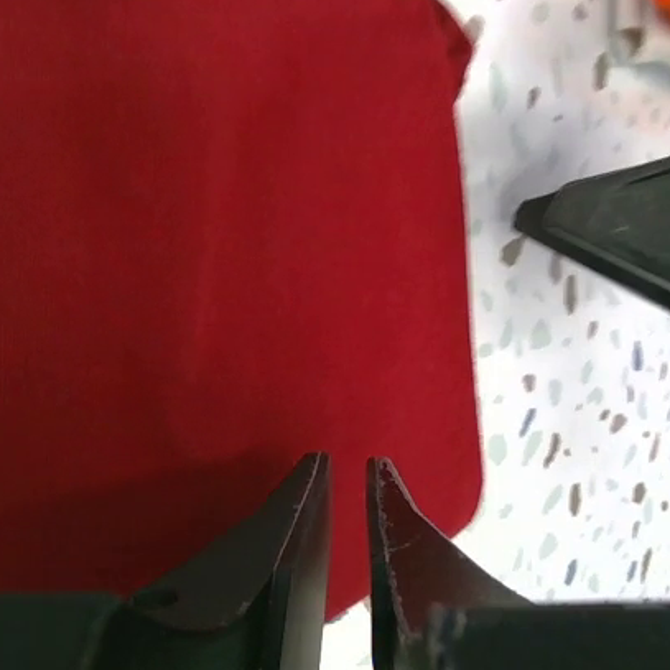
Does the cloth at [153, 209] lie left or right of the jaws? left
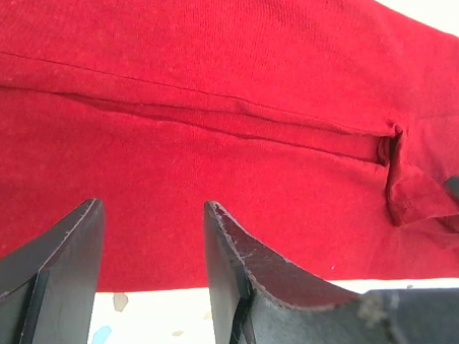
Does the red cloth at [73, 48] lie left or right of the jaws? left
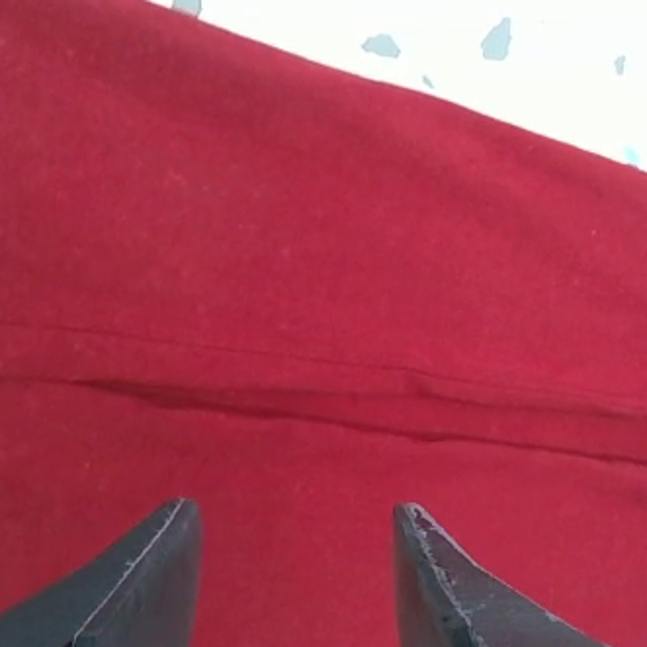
Does the red cloth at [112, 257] lie left or right of the jaws? left
